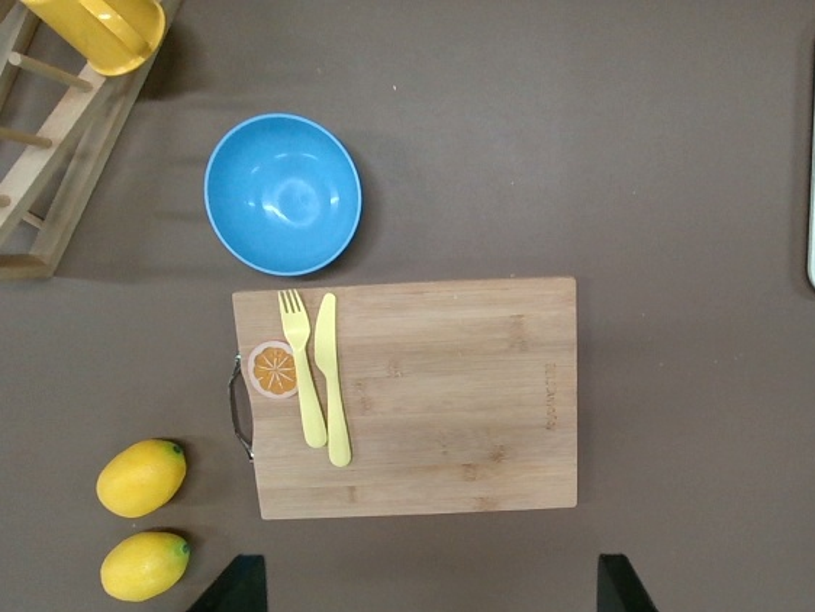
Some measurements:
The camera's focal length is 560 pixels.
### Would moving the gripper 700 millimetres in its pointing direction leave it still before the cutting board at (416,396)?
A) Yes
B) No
B

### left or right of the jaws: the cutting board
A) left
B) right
A

